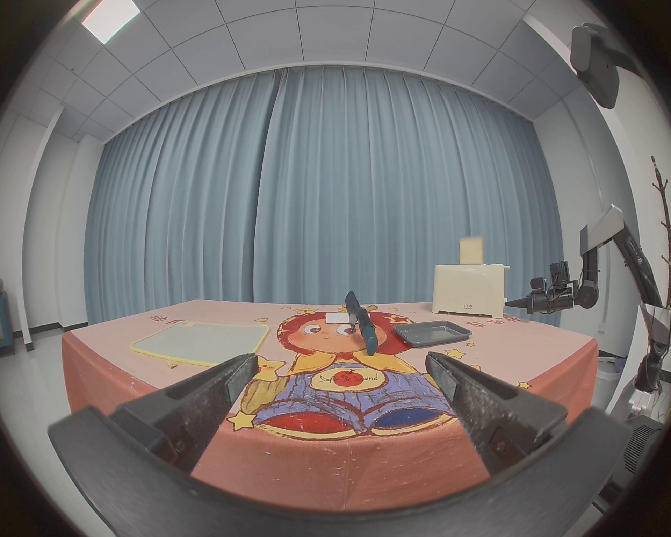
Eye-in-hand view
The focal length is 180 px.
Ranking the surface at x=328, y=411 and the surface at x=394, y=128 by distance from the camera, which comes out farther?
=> The surface at x=394, y=128.
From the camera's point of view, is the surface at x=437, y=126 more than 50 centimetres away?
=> Yep.
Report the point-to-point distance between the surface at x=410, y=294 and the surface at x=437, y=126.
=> 144.6 centimetres.
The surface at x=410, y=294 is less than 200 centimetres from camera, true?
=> Yep.
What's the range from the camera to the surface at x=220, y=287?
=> 116.6 centimetres.
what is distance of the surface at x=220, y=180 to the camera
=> 119.1 centimetres.
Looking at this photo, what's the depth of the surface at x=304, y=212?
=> 123.4 centimetres.
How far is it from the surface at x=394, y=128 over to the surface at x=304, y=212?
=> 100.7 centimetres.
